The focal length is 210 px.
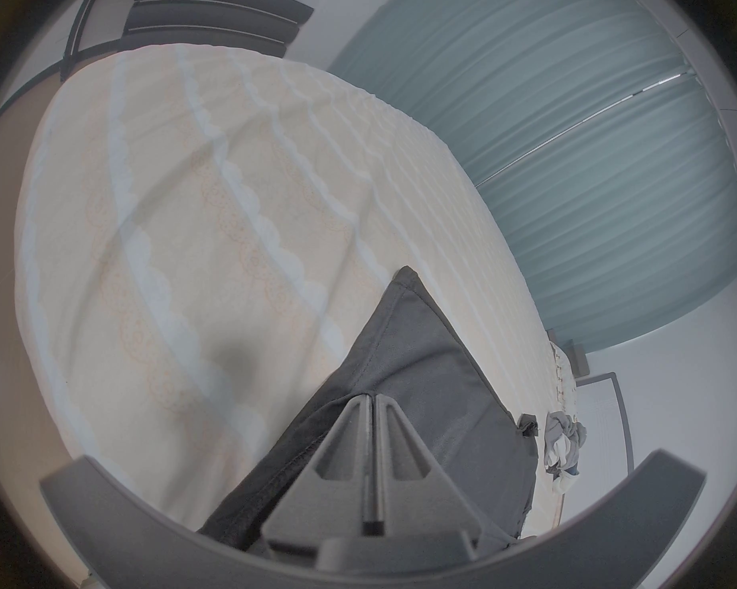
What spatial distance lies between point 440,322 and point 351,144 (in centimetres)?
26.5

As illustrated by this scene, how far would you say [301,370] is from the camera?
0.384 ft

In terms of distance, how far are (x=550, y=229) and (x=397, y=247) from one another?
5.084 ft

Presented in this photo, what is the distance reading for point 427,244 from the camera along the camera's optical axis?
291mm

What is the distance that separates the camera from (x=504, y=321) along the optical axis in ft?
1.438

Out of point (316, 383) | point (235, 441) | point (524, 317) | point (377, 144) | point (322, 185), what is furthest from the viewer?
point (524, 317)

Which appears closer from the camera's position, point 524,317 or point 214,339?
point 214,339

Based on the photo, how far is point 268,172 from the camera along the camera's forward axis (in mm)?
147

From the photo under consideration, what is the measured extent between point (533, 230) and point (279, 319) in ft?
5.451

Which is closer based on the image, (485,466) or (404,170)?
(485,466)

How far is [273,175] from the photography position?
14.9cm

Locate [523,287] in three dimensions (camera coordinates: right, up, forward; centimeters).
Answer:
(77.2, 3.6, 88.6)

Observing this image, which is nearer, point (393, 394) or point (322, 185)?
point (393, 394)

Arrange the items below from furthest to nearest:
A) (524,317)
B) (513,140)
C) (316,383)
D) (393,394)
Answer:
(513,140), (524,317), (393,394), (316,383)

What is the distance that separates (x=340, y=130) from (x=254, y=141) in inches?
6.24

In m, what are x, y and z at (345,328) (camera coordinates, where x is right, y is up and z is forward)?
(-0.017, -0.025, 0.149)

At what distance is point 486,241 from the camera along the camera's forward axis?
23.75 inches

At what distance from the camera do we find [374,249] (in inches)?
8.00

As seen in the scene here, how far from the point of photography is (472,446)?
19.0 cm

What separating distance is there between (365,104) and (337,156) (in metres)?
0.304

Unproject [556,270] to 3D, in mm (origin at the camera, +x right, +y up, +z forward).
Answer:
(1391, 175, 1198)

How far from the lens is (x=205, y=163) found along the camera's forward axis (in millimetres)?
109

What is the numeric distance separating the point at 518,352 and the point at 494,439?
0.313 metres
